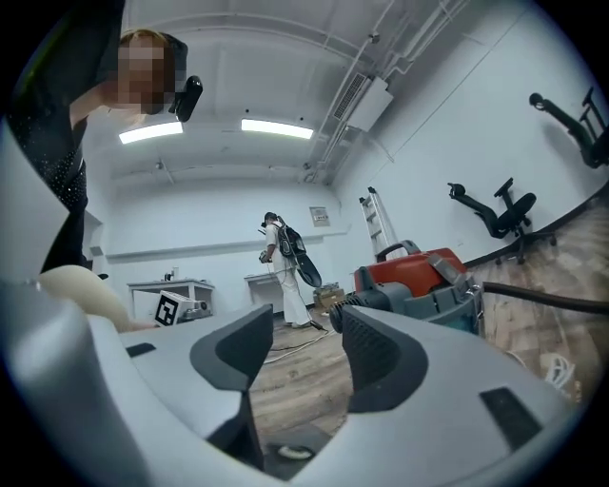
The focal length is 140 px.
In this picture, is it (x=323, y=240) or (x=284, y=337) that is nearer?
(x=284, y=337)

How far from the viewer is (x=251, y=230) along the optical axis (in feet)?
9.45

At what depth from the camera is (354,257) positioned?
352.2 cm

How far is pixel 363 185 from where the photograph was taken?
2973 mm

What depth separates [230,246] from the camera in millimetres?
2695

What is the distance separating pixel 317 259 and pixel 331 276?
0.50m

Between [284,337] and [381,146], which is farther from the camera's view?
[381,146]

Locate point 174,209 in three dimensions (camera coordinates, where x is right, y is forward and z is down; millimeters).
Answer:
(-2848, 2427, -671)

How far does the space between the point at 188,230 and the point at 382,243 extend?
12.573ft

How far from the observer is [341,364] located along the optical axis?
23.90 inches

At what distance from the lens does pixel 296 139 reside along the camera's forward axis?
2.82 meters

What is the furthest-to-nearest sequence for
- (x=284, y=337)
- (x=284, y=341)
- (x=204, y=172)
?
(x=204, y=172) → (x=284, y=337) → (x=284, y=341)

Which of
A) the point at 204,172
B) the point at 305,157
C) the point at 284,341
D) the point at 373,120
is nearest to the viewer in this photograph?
the point at 284,341

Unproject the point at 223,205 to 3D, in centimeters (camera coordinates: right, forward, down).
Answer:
(-182.2, 284.2, -76.2)

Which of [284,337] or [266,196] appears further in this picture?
[266,196]

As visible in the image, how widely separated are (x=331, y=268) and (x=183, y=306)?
3157 mm

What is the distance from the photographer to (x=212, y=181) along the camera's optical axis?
2.93 m

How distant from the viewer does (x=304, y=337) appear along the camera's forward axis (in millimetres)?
1202

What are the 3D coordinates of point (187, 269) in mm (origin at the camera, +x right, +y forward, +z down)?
(-2263, 2264, 552)

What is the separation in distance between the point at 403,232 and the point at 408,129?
71.29 inches

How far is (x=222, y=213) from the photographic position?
278.3 centimetres

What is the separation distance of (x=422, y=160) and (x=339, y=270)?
8.862ft

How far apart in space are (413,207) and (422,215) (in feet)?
0.70
